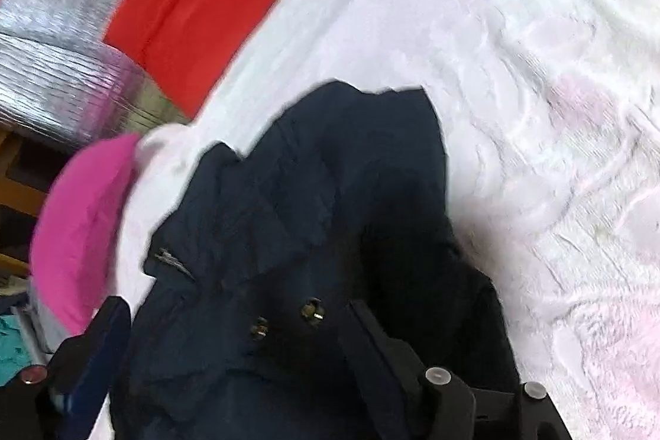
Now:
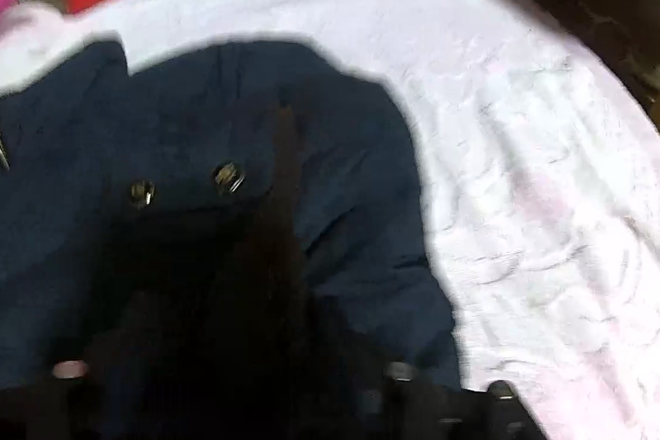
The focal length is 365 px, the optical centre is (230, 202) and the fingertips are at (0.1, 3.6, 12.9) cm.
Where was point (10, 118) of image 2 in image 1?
[175, 239]
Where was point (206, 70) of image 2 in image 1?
[276, 148]
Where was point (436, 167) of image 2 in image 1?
[474, 129]
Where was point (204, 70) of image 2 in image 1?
[275, 149]
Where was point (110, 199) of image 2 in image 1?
[260, 286]
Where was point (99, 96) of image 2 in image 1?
[224, 199]
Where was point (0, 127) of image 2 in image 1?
[170, 249]
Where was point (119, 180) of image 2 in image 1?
[261, 268]
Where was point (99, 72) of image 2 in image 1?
[218, 177]
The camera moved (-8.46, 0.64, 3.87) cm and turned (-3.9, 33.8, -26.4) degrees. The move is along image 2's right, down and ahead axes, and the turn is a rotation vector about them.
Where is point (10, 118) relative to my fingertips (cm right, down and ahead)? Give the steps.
Match in image 1: (175, 239)
Lens distortion: too large to triangulate
Depth by eye ≈ 24.3 cm
Right of the camera ≈ -17.3 cm
Down from the camera ≈ -6.6 cm
Offset = (right, down, depth) - fingertips = (-17.3, -6.6, 24.3) - (0.1, 3.6, 12.9) = (-17.4, -10.2, 11.4) cm
Is that point where the fingertips would close? no
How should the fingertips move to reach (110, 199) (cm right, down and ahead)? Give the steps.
Match in image 1: (260, 286)
Lens distortion: small
Without the rotation = (260, 286) rotated by (3.9, -33.8, 26.4) degrees = (-8, 222)
Parallax in x = -8 - 110 = -118 px
Pixels from centre = -8 - 230 = -238 px
Depth = (focal length · move right - pixels from centre · move ahead) / parallax = (365 · (-8.46) - (-238) · 3.87) / (-118) = (-3087.9 - (-921.06)) / (-118) = -2166.84 / (-118) = 18.4 cm
Right of the camera ≈ -6.3 cm
Down from the camera ≈ -0.2 cm
Offset = (right, down, depth) - fingertips = (-6.3, -0.2, 18.4) - (0.1, 3.6, 12.9) = (-6.4, -3.8, 5.5) cm
Is that point where the fingertips would close? no
